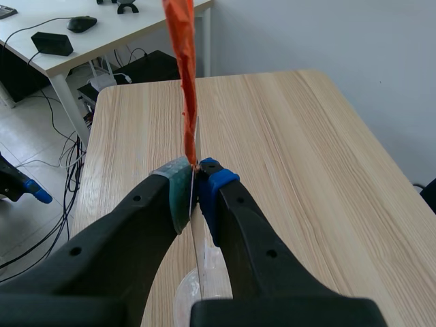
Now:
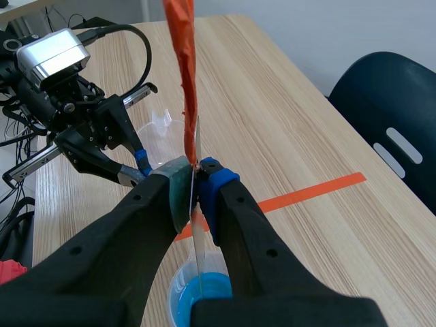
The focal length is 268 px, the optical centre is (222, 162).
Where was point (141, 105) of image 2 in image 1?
hidden
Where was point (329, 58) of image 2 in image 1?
[417, 121]
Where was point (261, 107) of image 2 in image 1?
[341, 215]
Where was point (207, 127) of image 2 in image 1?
hidden
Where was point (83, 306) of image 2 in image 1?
on the gripper
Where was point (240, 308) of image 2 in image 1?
on the gripper
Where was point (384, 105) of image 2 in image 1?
out of view
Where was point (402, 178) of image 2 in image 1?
out of view
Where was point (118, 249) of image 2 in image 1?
on the gripper
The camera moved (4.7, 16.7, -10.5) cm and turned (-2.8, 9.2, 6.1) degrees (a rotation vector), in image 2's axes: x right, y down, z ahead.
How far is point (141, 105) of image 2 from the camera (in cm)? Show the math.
Match in image 1: hidden, so can't triangulate
Estimated depth ≈ 55.9 cm
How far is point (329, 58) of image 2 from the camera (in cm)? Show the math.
Match in image 1: (417, 121)
Lens distortion: small
Corrected for the turn = (417, 121) rotated by (2.8, -9.2, -6.1) degrees = (354, 95)
Shift in y = 95 - 58 = 37 px
Pixels from centre = 95 - 162 = -67 px
Depth = (focal length * move down - pixels from centre * move ahead) / shift = (268 * 16.7 - (-67) * (-10.5)) / 37 = (4475.6 - 703.5) / 37 = 3772.1 / 37 = 101.9 cm
